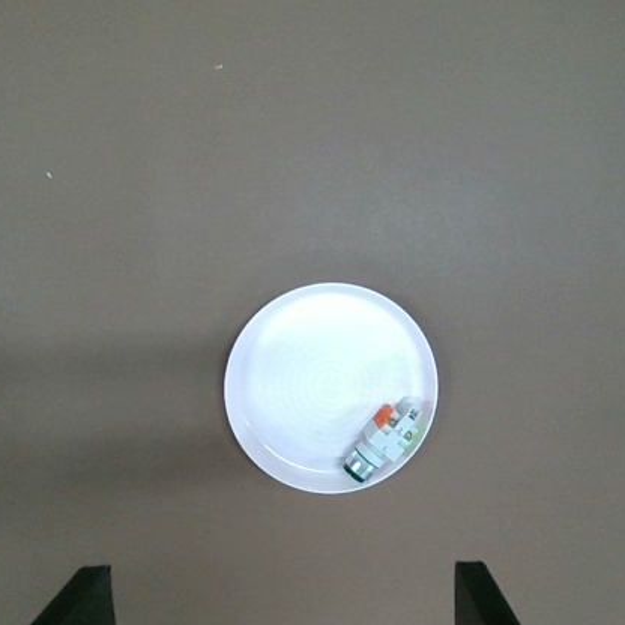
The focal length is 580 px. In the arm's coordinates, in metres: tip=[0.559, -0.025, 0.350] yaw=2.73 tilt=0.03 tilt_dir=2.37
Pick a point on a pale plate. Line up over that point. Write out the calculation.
Pale plate: at (329, 353)
Where the gripper would land: (293, 380)
Error right in the image ≈ 0.032 m
Error up in the image ≈ 0.024 m
Image right, in the arm's axes = (cos(yaw), sin(yaw)) = (cos(2.73), sin(2.73)) = (-0.916, 0.400)
Image up, in the arm's axes = (-sin(yaw), cos(yaw)) = (-0.400, -0.916)
Move = error right × image right + error up × image up = 0.032 × (-0.916, 0.400) + 0.024 × (-0.400, -0.916) = (-0.039, -0.009) m
Goal = tip + move = (0.559, -0.025) + (-0.039, -0.009) = (0.520, -0.034) m
Length of the move = √((-0.039)² + (-0.009)²) = 0.040 m
Lined up already (within 0.02 m)? 0.040 ≥ 0.02, so no
